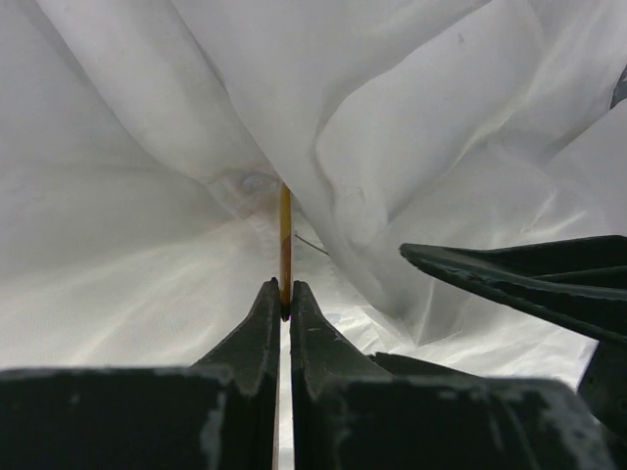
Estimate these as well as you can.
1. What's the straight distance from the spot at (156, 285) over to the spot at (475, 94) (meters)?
approx. 0.142 meters
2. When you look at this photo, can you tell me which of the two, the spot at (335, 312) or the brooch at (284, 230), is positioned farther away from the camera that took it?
the spot at (335, 312)
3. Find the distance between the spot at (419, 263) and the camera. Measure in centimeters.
approx. 12.6 centimeters
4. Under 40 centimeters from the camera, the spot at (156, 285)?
yes
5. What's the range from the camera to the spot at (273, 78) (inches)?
approx. 5.0 inches
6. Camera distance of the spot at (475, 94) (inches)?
approx. 6.4 inches
